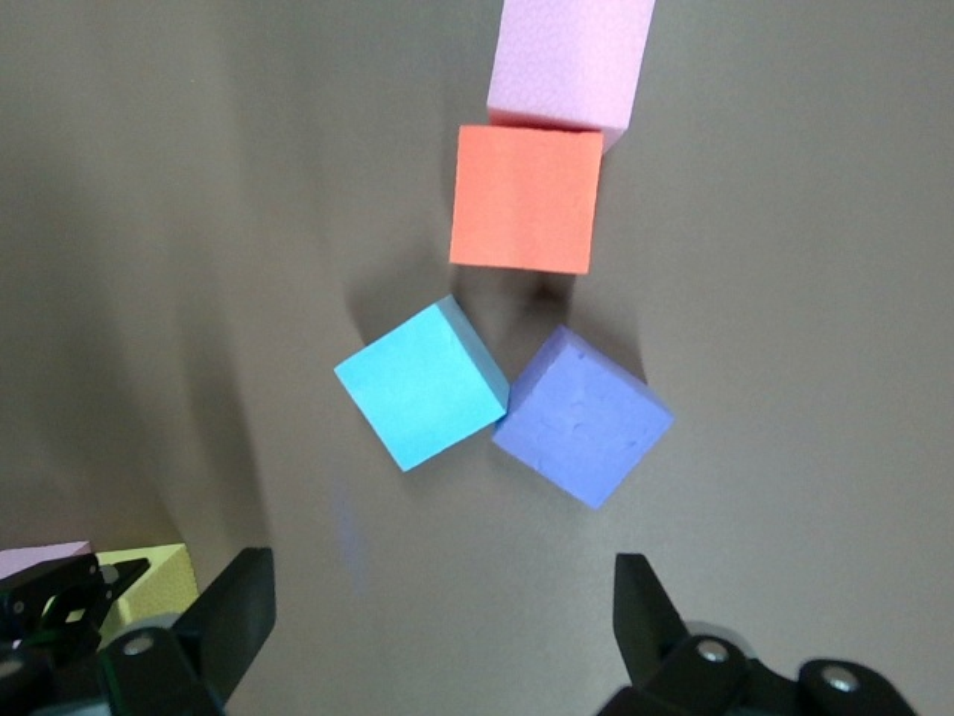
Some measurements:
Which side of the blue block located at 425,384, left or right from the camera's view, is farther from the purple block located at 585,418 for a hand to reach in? left
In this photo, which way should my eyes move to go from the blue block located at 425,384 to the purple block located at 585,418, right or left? right
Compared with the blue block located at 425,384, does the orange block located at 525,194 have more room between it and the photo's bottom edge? yes
